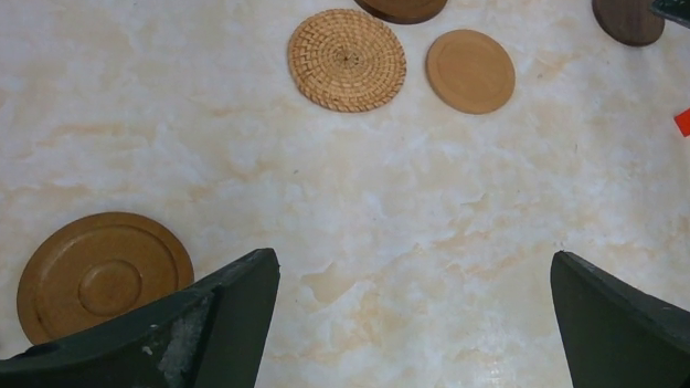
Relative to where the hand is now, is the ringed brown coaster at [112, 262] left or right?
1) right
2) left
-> 2
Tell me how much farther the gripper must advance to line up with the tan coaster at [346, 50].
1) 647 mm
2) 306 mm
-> 2
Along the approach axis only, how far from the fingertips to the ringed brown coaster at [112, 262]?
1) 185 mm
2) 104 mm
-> 2
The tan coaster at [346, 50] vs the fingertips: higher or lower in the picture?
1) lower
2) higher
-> 2
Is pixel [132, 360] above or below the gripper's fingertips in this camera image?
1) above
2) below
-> 2
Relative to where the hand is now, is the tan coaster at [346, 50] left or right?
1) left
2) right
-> 1
